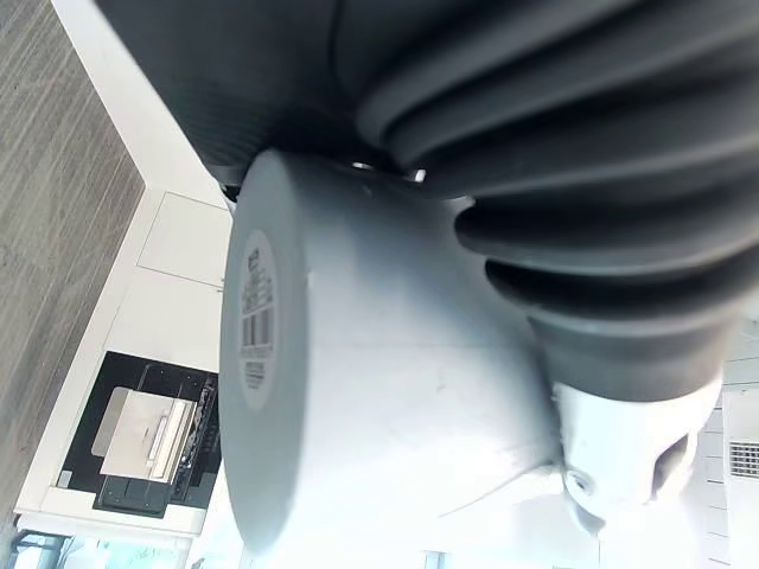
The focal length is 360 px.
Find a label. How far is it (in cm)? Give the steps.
Position in the image: (256, 328)
Edge pixels: (257, 230), (257, 409)
Size in pixels = 409 − 230 = 179 px
Real size ≈ 4.0 cm
Distance from the camera = focal length × real size ÷ size in pixels = 360 × 4.0 ÷ 179 = 8.0 cm
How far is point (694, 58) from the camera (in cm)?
4.3
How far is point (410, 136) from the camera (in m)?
0.06
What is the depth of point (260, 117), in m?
0.08
